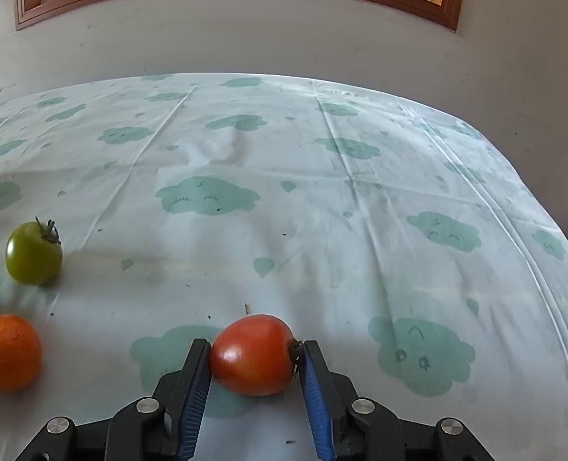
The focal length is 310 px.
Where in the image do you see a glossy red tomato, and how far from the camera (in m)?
[253,355], 0.098 m

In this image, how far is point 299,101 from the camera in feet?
1.299

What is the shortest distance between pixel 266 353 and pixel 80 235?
0.148 meters

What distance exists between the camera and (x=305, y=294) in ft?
0.513

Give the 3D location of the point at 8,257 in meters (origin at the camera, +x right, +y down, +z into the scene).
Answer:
(-0.149, 0.009, 0.116)

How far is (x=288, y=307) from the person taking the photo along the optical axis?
14.9 centimetres

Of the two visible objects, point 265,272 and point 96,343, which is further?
point 265,272

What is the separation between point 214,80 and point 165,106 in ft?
0.473

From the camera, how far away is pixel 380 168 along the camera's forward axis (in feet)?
0.909

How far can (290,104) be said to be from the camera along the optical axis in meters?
0.383

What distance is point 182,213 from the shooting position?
19.2 cm

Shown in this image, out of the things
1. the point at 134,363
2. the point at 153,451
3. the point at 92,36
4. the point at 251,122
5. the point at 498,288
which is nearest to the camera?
the point at 153,451

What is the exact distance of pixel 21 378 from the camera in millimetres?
80

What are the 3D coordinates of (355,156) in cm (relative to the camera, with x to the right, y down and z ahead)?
(7.0, -7.3, 28.7)

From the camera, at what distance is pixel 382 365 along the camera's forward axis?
5.13 inches

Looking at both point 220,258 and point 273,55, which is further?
point 273,55

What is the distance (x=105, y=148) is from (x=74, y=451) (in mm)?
275

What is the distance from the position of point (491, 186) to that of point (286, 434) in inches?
14.23
